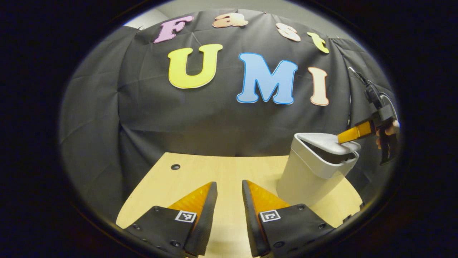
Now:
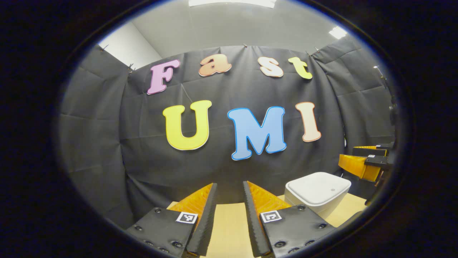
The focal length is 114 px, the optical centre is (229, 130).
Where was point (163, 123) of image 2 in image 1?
[167, 64]
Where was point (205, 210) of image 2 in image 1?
on the gripper
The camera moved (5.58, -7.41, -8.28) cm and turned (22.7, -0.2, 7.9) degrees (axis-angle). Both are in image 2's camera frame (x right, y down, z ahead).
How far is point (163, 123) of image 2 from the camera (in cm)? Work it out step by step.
Same point in image 1: (167, 64)
Lens distortion: too large to triangulate
Depth ≈ 48.7 cm
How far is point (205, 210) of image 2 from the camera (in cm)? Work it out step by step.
Same point in image 1: it moves with the camera, so can't triangulate
Depth ≈ 7.5 cm
